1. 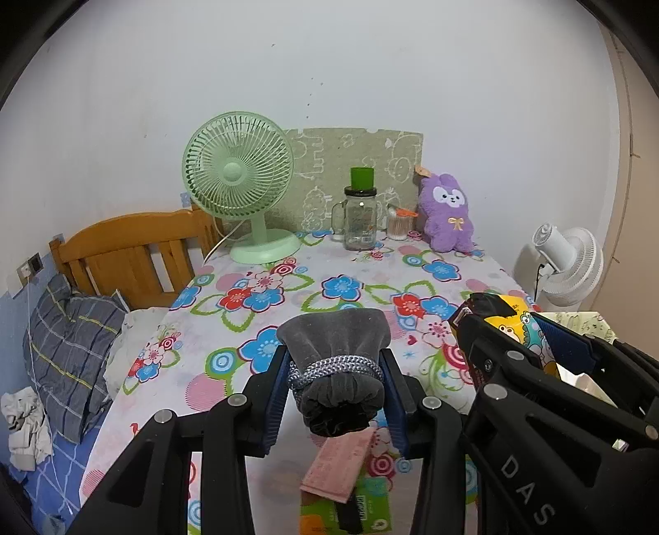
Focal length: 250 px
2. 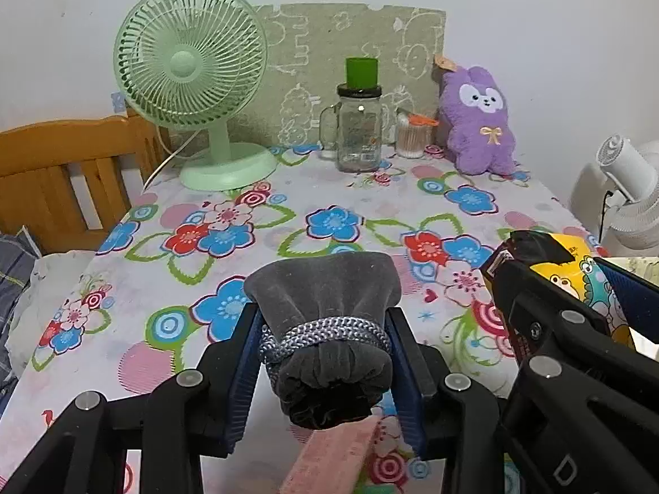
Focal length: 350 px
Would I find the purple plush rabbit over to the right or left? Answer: Right
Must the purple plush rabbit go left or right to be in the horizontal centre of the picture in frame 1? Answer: Left
